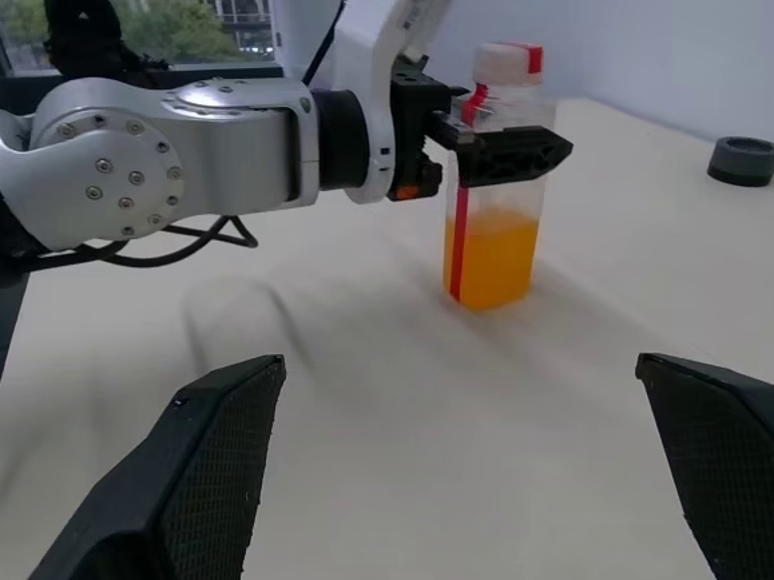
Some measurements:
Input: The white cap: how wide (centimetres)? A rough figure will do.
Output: 2 centimeters.
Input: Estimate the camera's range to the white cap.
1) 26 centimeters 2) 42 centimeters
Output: 1) 26 centimeters
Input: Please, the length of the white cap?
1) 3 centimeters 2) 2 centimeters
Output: 1) 3 centimeters
